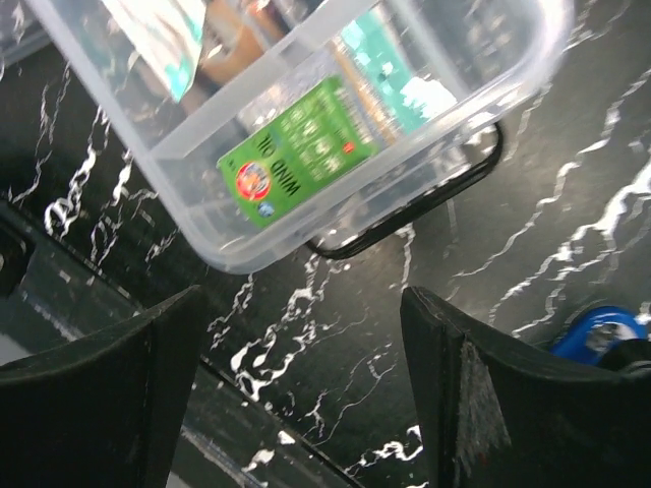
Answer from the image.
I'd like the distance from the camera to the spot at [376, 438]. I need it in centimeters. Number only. 31.8
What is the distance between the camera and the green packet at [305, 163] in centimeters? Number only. 15.1
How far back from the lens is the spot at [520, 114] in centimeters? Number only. 24.2
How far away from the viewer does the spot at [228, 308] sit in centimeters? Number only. 32.2
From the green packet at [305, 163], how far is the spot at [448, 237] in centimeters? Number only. 15.0
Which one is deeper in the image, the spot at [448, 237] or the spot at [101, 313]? spot at [101, 313]
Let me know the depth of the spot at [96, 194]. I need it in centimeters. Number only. 32.6
